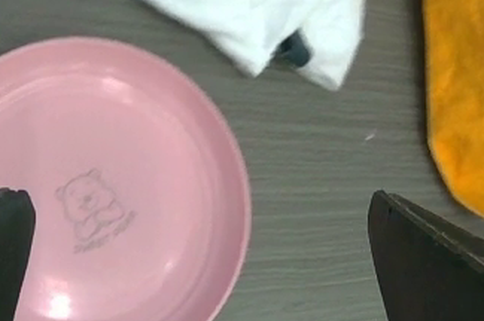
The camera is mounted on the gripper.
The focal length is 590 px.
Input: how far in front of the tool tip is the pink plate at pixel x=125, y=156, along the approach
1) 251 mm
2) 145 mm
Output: 2
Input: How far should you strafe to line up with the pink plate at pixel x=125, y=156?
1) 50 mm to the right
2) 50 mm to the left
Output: 2
